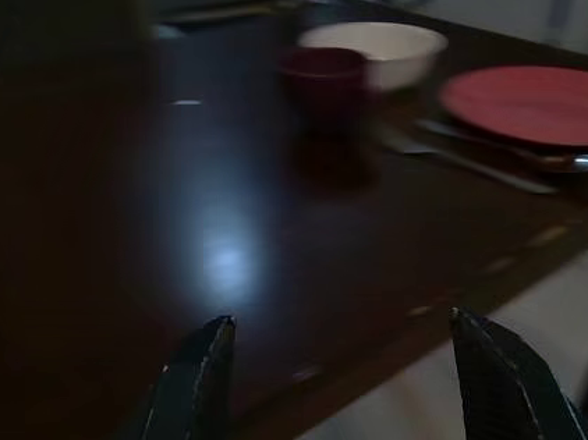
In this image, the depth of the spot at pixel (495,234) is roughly 37.3 cm.
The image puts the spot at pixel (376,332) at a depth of 29.6 cm.
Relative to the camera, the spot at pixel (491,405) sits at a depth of 8.8 cm.
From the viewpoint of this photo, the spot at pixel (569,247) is 38.1 cm away.
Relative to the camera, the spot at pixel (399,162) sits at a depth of 46.8 cm.
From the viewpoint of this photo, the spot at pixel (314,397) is 27.6 cm away.
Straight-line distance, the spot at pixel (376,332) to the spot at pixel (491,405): 21.0 cm.
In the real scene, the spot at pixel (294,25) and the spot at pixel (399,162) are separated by 50.3 cm, point to point.
